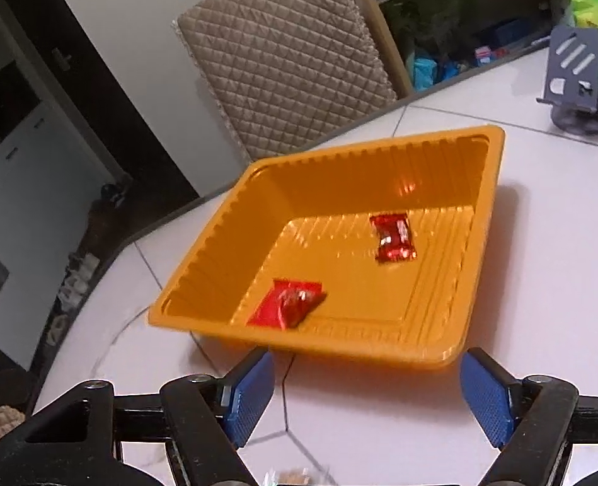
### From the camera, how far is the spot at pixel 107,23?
~1.22 m.

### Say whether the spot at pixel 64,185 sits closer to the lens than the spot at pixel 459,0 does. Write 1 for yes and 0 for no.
0

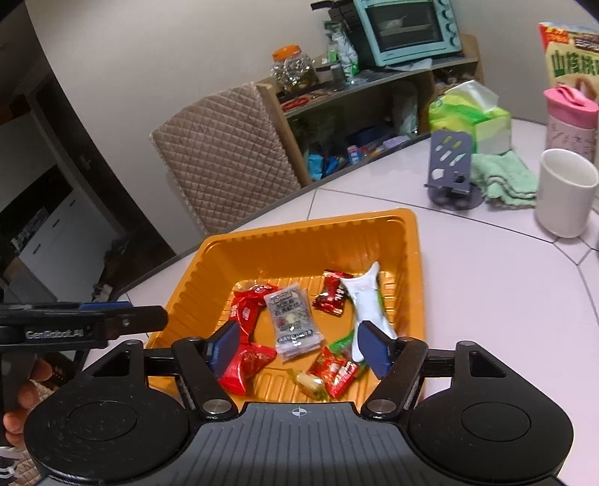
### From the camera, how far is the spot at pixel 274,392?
~0.25 m.

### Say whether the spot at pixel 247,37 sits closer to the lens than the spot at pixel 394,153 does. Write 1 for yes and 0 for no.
0

